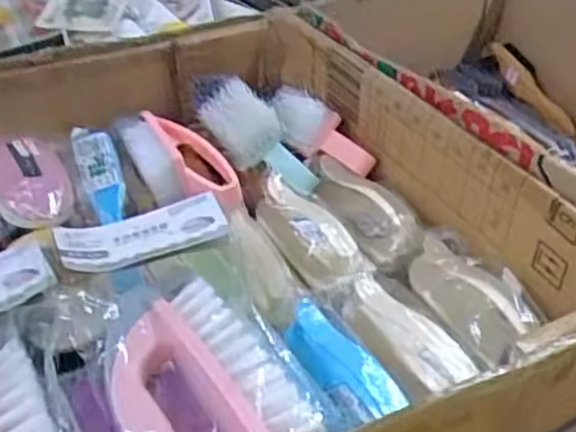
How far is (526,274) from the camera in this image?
546 millimetres

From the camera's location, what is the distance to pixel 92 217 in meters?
0.616

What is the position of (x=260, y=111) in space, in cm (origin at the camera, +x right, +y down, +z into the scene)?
(-2.7, -10.1, 70.0)

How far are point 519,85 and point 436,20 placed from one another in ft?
0.637

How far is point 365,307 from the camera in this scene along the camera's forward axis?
1.814 feet

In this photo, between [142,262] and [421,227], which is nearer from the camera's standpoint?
[142,262]

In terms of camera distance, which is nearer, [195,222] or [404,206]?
[195,222]

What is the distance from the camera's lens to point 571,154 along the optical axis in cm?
81.0

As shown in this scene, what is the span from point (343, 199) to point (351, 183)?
1.7 cm

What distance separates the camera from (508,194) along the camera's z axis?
54.4 cm

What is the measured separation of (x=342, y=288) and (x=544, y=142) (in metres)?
0.385

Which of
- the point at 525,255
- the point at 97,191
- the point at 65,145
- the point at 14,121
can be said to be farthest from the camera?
the point at 14,121

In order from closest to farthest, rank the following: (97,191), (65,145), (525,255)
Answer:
(525,255) < (97,191) < (65,145)

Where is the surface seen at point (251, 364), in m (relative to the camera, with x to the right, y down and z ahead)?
(-0.021, 0.084, 0.411)

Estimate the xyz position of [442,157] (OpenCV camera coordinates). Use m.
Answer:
(0.129, -0.049, 0.601)

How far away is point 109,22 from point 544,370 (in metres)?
0.688

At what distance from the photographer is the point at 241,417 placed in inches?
15.23

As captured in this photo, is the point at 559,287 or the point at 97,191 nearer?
the point at 559,287

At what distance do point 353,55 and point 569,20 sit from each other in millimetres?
344

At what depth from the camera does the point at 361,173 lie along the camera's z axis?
684 mm

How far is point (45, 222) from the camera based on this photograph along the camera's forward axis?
575mm

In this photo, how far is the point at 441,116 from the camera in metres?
0.592

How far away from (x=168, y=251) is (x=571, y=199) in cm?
28.6
